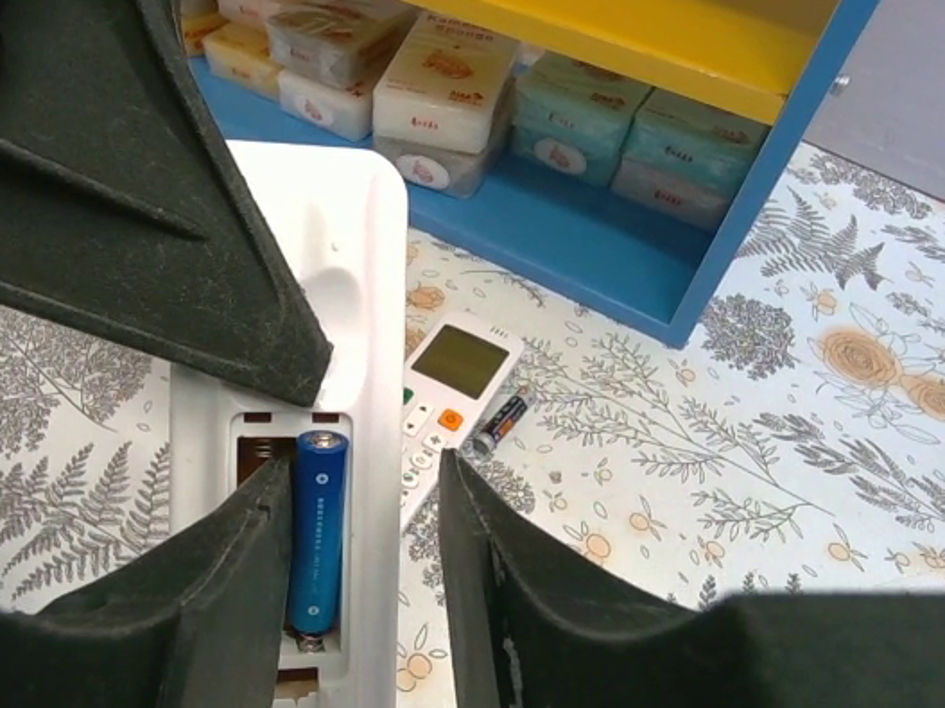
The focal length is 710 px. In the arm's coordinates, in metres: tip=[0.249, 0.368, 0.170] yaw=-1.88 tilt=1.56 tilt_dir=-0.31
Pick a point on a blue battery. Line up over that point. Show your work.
Blue battery: pixel (323, 448)
Spot straight below the gripper: (367, 474)
Gap right in the picture ≈ -0.008 m
Gap up in the picture ≈ -0.004 m
Picture right, in the arm's axes = (cos(yaw), sin(yaw)) = (cos(-1.88), sin(-1.88)) = (-0.304, -0.953)
Picture up, in the arm's axes = (-sin(yaw), cos(yaw)) = (0.953, -0.304)
Move = gap right · picture right + gap up · picture up = -0.008 · (-0.304, -0.953) + (-0.004) · (0.953, -0.304) = (-0.001, 0.009) m
New position = tip + move = (0.249, 0.368) + (-0.001, 0.009) = (0.248, 0.377) m
Length of the move = √((-0.001)² + 0.009²) = 0.009 m
Lined up before the move (within 0.02 m)? 0.009 < 0.02, so yes
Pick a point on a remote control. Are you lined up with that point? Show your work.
Remote control: pixel (458, 368)
Spot straight below the gripper: (367, 474)
Gap right in the picture ≈ 0.044 m
Gap up in the picture ≈ 0.140 m
Picture right, in the arm's axes = (cos(yaw), sin(yaw)) = (cos(-1.88), sin(-1.88)) = (-0.304, -0.953)
Picture up, in the arm's axes = (-sin(yaw), cos(yaw)) = (0.953, -0.304)
Move = gap right · picture right + gap up · picture up = 0.044 · (-0.304, -0.953) + 0.140 · (0.953, -0.304) = (0.120, -0.084) m
New position = tip + move = (0.249, 0.368) + (0.120, -0.084) = (0.369, 0.284) m
Length of the move = √(0.120² + (-0.084)²) = 0.146 m
Lined up (within 0.02 m)? 0.146 ≥ 0.02, so no
